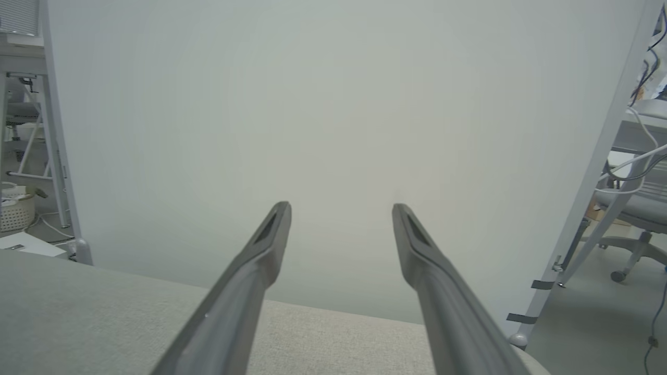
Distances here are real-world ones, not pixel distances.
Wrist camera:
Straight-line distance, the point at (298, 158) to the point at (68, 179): 653 mm.
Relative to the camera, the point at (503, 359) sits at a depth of 53 mm.
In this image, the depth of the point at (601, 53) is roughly 419 mm.
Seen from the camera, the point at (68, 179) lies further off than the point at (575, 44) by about 244 mm.
